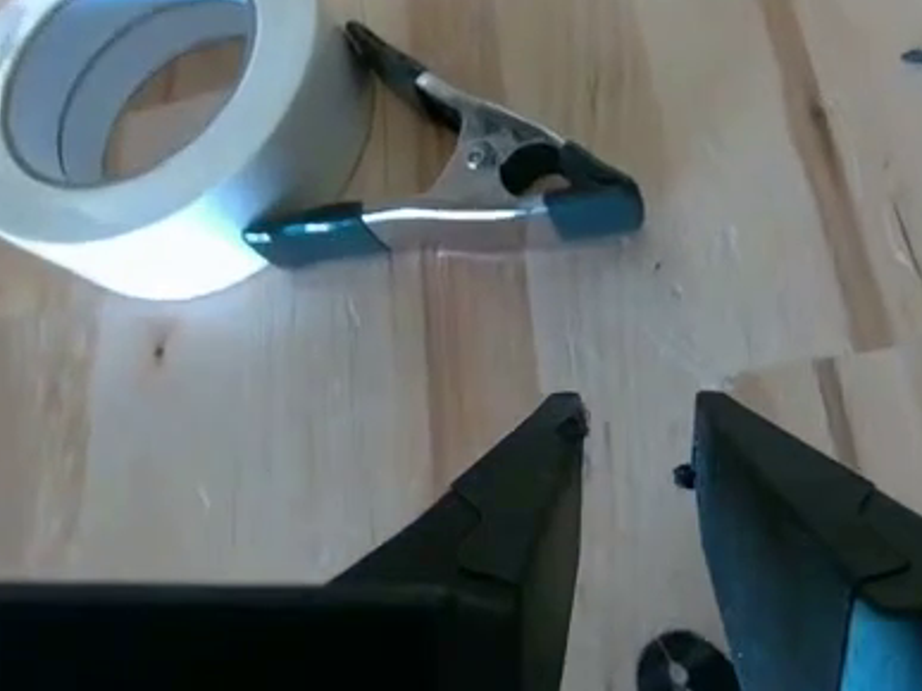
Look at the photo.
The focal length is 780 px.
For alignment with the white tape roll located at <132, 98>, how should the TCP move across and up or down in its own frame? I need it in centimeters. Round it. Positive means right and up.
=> -16, 3
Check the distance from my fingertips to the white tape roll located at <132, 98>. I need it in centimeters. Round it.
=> 24
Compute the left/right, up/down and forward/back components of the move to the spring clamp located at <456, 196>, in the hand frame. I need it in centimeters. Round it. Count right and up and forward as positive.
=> -4, 1, 10
